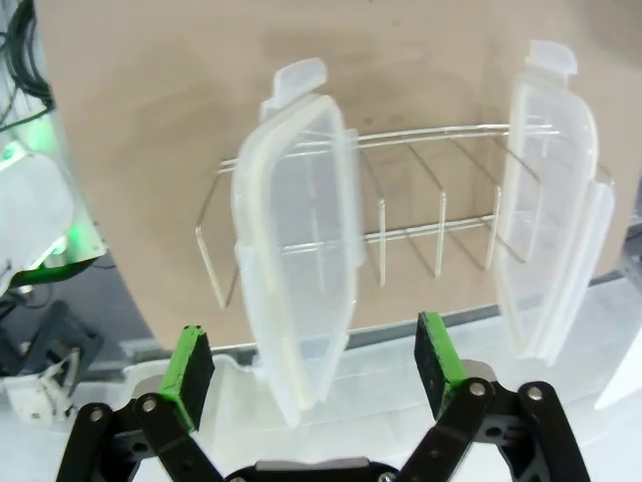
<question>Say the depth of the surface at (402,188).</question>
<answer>Approximately 30.8 centimeters</answer>
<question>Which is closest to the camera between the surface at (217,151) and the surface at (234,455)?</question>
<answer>The surface at (217,151)</answer>
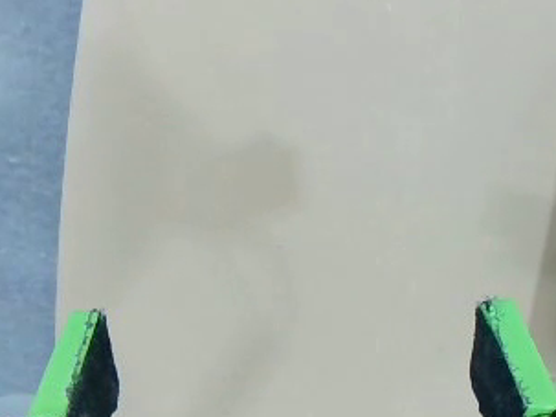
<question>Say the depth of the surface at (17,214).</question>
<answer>Approximately 114.8 centimeters</answer>
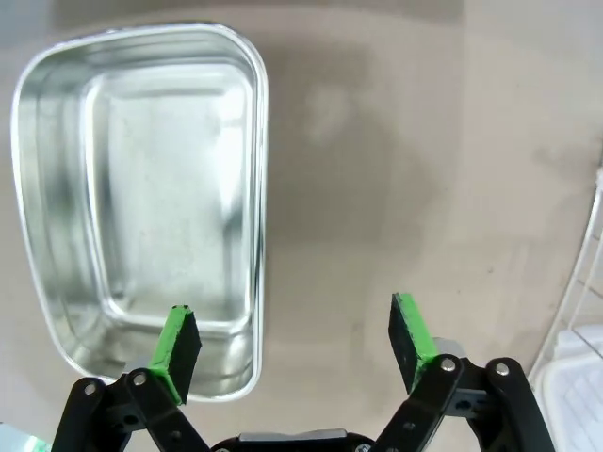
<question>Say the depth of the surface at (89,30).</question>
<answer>Approximately 15.4 centimeters</answer>
